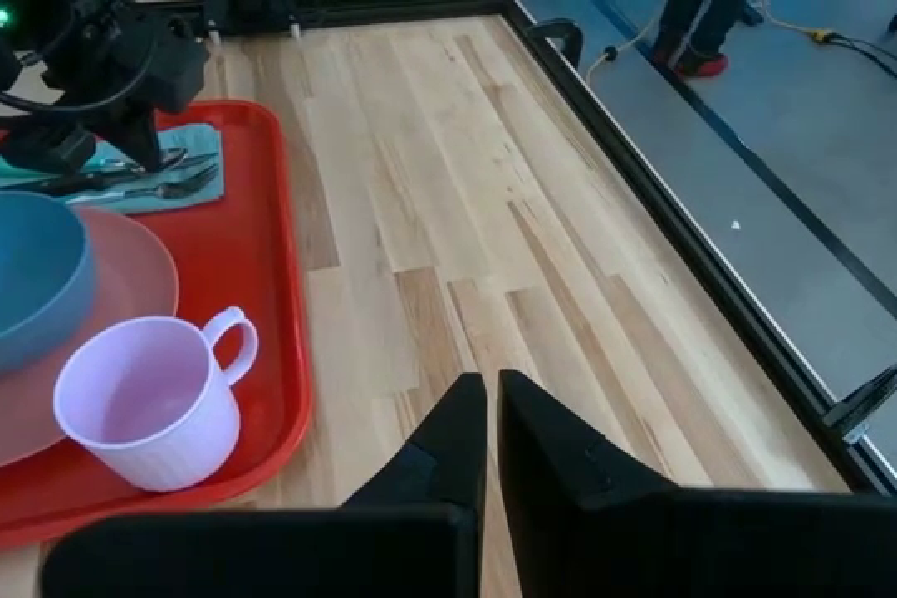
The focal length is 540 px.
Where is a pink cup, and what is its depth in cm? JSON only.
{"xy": [151, 407], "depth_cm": 36.5}
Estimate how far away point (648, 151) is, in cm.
207.7
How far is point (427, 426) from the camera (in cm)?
8.0
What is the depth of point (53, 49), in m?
0.345
